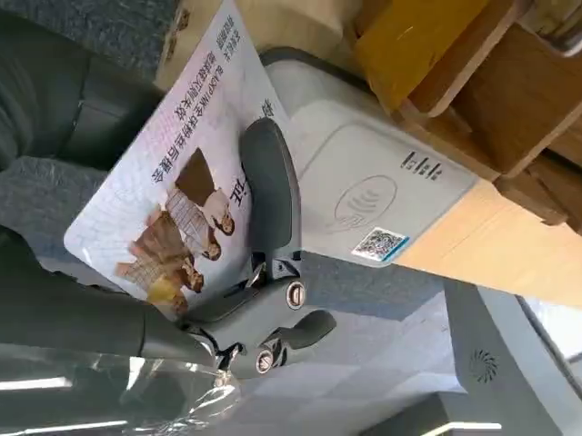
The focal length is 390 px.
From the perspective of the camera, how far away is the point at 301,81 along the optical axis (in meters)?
0.141

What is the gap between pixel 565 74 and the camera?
0.109 meters

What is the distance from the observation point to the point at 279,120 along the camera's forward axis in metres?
0.147

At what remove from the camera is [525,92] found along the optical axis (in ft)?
0.386

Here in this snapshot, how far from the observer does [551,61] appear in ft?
0.368

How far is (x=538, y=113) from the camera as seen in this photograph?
0.113 m

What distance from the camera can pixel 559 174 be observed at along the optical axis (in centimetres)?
15.3

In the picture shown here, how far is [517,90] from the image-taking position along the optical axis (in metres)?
0.120

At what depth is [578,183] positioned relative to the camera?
0.156m
